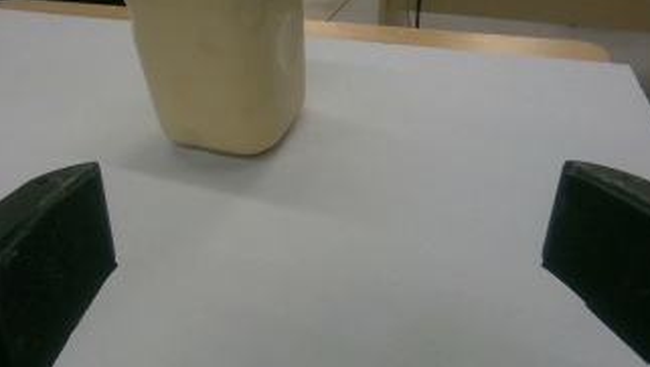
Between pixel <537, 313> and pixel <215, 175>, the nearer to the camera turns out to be pixel <537, 313>.
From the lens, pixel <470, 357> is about 17.4 centimeters away.
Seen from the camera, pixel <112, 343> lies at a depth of 17.8 centimeters.
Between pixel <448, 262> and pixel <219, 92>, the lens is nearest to pixel <448, 262>.
